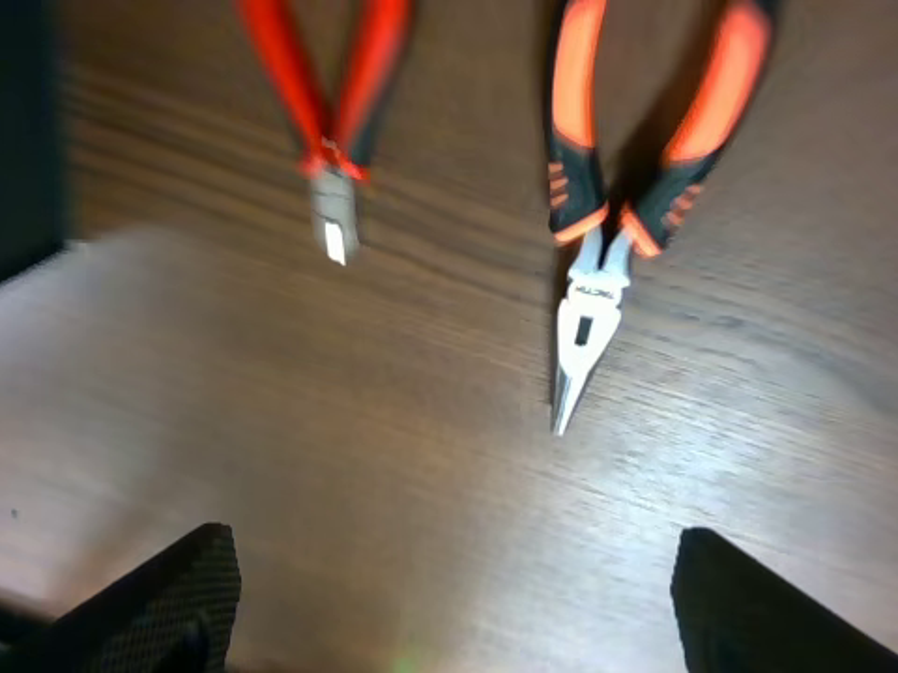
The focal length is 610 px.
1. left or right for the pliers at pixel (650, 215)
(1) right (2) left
(1) right
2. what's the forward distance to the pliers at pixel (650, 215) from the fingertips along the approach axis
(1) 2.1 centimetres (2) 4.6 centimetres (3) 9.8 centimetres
(3) 9.8 centimetres
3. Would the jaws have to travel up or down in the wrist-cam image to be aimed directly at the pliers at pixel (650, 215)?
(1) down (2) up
(2) up
